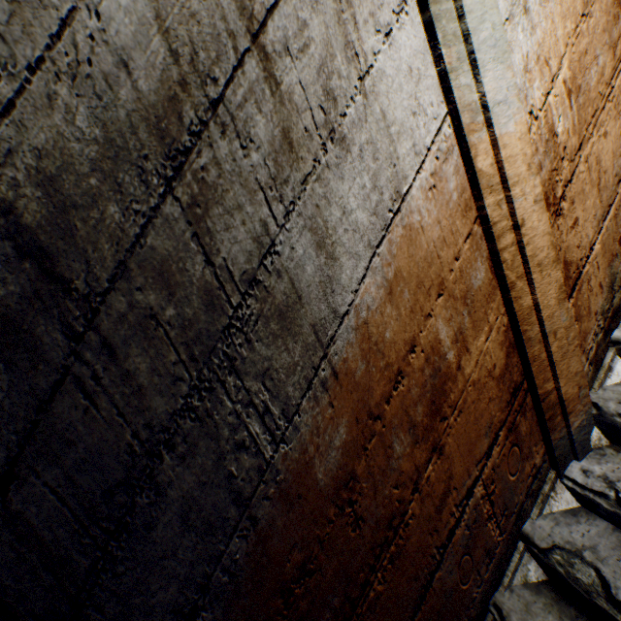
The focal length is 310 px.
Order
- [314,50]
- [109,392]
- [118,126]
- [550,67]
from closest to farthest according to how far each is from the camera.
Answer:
1. [118,126]
2. [109,392]
3. [314,50]
4. [550,67]

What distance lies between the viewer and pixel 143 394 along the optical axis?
0.74 metres

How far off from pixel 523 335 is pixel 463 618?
1.12 meters

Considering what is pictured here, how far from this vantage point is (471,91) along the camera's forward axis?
93cm

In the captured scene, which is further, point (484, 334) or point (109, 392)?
point (484, 334)

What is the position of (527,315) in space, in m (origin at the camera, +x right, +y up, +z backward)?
(0.77, -0.02, -1.11)

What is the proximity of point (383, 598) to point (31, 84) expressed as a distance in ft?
5.38

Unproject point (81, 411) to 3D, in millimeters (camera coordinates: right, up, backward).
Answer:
(-511, -227, -694)

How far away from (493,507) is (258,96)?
1.59 meters

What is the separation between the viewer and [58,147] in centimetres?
59

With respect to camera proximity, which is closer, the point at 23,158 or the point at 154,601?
the point at 23,158

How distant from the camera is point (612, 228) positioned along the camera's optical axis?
128 cm

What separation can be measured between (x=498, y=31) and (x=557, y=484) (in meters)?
1.66

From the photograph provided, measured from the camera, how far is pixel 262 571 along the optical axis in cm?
89

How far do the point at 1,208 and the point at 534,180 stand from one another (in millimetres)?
1431

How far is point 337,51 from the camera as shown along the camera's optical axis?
82cm

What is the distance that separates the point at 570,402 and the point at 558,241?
622 mm

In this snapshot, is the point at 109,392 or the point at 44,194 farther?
the point at 109,392

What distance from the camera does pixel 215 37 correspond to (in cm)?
69

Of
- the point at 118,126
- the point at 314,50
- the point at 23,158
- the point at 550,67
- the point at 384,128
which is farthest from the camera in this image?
the point at 550,67

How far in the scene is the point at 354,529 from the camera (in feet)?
3.24

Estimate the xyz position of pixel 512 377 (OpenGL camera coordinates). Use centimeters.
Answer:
(76, -25, -116)

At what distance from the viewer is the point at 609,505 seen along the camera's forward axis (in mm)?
1119
